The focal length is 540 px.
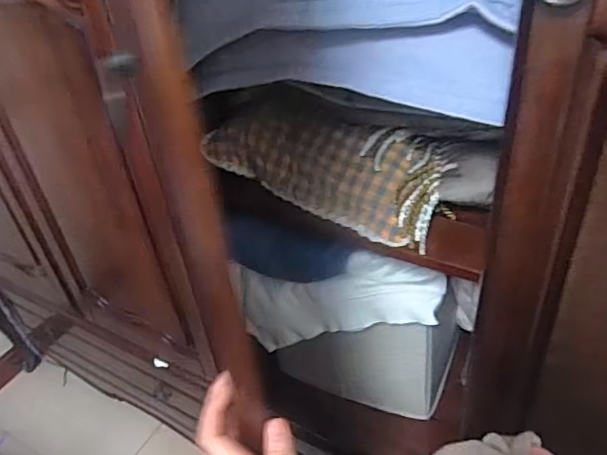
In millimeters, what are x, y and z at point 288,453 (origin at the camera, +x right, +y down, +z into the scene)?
(-12, 171, 406)

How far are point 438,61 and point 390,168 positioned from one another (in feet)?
0.54

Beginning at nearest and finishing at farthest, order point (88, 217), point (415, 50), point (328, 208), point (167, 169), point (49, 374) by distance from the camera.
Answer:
point (415, 50) → point (328, 208) → point (167, 169) → point (88, 217) → point (49, 374)

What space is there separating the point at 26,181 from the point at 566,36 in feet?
2.89

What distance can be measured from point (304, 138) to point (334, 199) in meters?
0.10

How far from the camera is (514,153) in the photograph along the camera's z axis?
43.8 cm

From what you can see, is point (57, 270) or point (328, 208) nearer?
point (328, 208)

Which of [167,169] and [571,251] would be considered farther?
[167,169]

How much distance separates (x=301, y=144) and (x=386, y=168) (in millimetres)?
120

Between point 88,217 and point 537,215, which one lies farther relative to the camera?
point 88,217

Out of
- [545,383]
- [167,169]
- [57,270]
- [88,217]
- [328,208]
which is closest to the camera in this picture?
[545,383]

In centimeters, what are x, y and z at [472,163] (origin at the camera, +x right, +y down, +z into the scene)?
(19.4, -7.3, 61.6)

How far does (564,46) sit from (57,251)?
3.131 ft

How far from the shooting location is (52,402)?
1.57 metres

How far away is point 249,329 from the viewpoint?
843 mm

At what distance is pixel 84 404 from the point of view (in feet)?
5.22

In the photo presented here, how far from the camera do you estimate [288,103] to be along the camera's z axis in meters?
0.74

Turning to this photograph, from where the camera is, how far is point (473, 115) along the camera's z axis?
50.5 cm

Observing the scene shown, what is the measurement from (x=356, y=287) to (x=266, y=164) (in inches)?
8.25

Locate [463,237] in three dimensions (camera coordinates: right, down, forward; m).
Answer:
(0.188, 0.012, 0.631)

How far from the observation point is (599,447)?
60.5cm

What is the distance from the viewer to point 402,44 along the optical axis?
0.53 meters

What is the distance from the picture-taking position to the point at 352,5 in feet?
1.67
